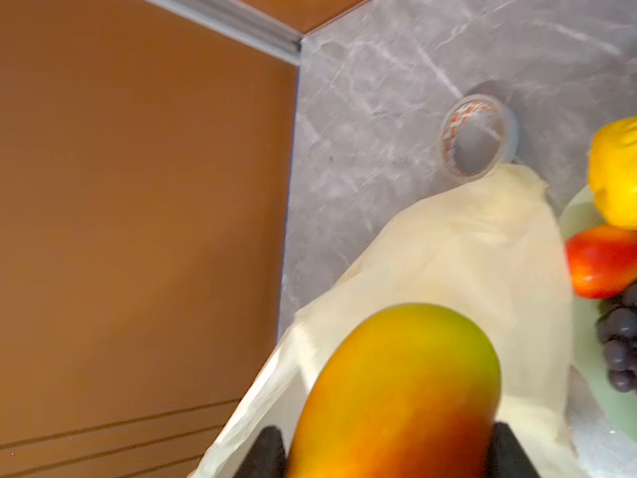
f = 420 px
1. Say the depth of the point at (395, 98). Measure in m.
0.569
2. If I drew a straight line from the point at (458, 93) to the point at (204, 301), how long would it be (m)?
0.523
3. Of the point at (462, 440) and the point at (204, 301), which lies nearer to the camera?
point at (462, 440)
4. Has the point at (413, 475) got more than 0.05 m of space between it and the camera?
Yes
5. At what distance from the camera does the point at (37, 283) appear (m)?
0.638
